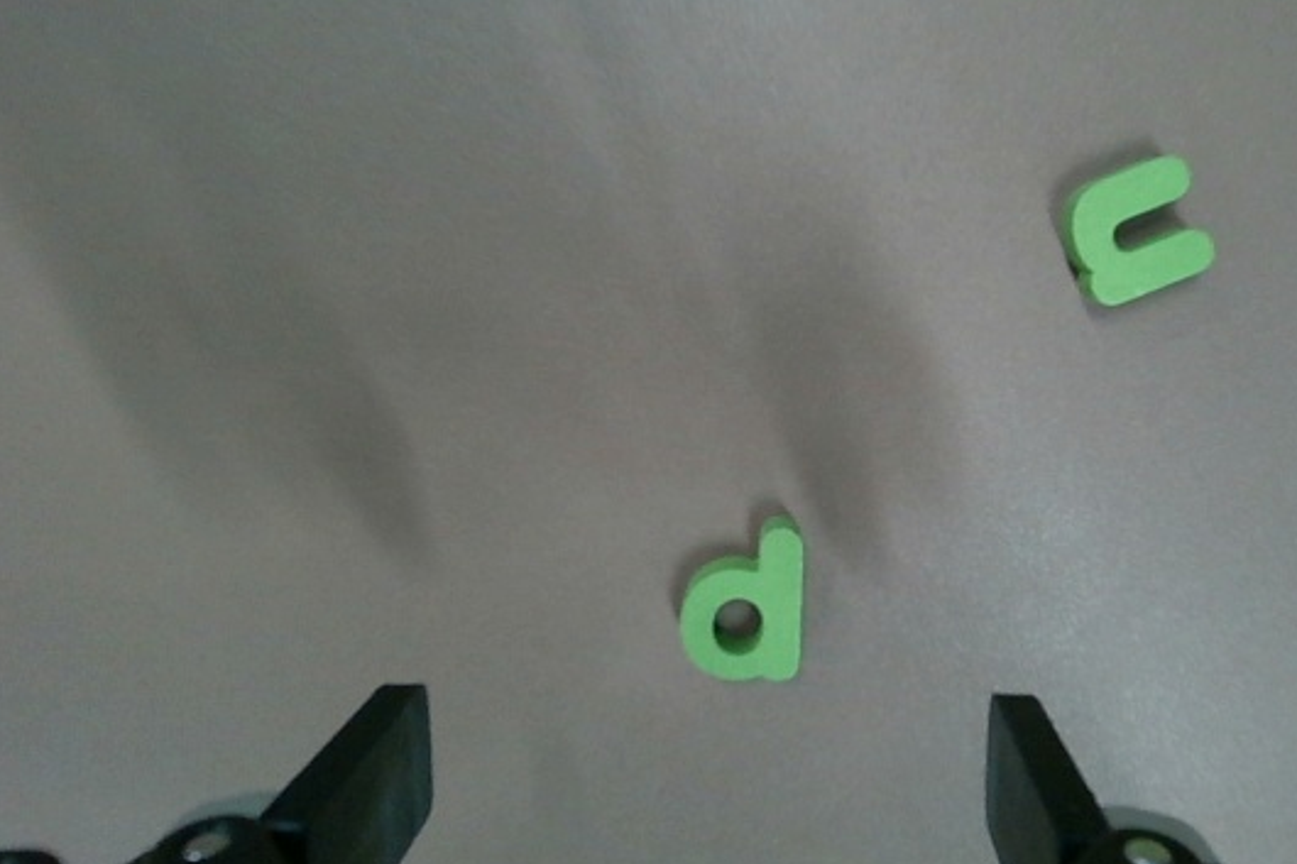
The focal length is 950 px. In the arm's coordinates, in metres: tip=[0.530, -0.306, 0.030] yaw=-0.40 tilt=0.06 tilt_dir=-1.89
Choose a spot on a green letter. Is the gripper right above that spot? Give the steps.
Green letter: pixel (767, 583)
Spot straight below the gripper: (721, 653)
Offset right in the image: about 0.010 m
Offset up in the image: about 0.015 m
Image right, in the arm's axes = (cos(yaw), sin(yaw)) = (cos(-0.40), sin(-0.40)) = (0.921, -0.389)
Image up, in the arm's axes = (-sin(yaw), cos(yaw)) = (0.389, 0.921)
Move = offset right * image right + offset up * image up = 0.010 * (0.921, -0.389) + 0.015 * (0.389, 0.921) = (0.015, 0.010) m
New position = tip + move = (0.530, -0.306) + (0.015, 0.010) = (0.545, -0.296) m
Distance to move = sqrt(0.015^2 + 0.010^2) = 0.018 m
Lined up (within 0.02 m)? 0.018 < 0.02, so yes
